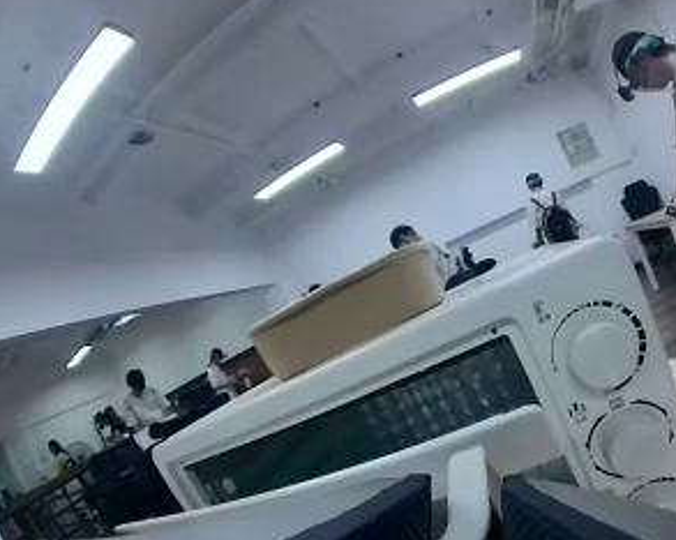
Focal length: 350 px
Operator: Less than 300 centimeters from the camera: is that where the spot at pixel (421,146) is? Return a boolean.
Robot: False
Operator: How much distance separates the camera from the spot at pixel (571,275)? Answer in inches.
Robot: 5.9 inches.
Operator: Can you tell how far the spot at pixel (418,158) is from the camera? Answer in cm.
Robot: 444.9 centimeters.
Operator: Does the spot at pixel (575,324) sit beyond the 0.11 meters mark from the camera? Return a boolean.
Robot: True
